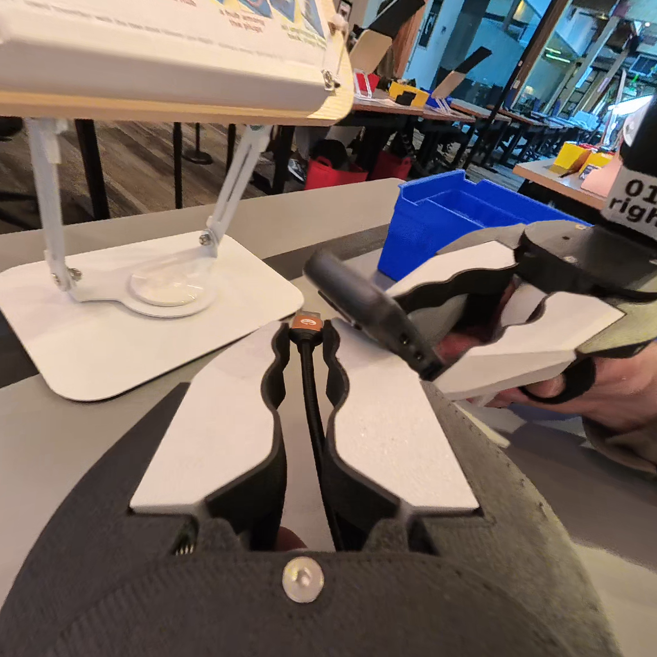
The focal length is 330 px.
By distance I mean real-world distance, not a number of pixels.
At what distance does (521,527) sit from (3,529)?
21.6cm

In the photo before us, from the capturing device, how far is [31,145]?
0.168m

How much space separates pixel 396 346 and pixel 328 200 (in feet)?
1.715

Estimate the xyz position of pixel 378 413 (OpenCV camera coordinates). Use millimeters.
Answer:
(12, 22, 83)

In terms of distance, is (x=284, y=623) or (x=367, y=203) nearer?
(x=284, y=623)

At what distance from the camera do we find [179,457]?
6.8 cm

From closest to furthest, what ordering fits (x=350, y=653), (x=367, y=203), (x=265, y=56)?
(x=350, y=653)
(x=265, y=56)
(x=367, y=203)

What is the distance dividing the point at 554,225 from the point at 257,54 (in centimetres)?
20.5

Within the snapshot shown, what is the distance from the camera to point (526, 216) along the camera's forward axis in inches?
19.47

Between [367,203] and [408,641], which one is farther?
[367,203]

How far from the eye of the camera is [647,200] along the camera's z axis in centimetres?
18.3

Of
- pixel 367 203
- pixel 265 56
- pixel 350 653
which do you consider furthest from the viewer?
pixel 367 203

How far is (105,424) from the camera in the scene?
7.55 inches

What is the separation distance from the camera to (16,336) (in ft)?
0.718

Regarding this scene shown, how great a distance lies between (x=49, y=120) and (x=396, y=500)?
0.212 m

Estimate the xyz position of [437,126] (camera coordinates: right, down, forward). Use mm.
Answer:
(991, -1861, 3306)

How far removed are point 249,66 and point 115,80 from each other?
0.075 metres

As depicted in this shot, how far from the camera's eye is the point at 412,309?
0.173m

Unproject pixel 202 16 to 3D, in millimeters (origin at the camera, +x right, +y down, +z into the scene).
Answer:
(-69, -167, 186)

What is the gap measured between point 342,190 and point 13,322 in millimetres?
543

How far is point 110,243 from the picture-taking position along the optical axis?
12.89 inches

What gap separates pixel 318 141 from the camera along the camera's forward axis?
2720 mm
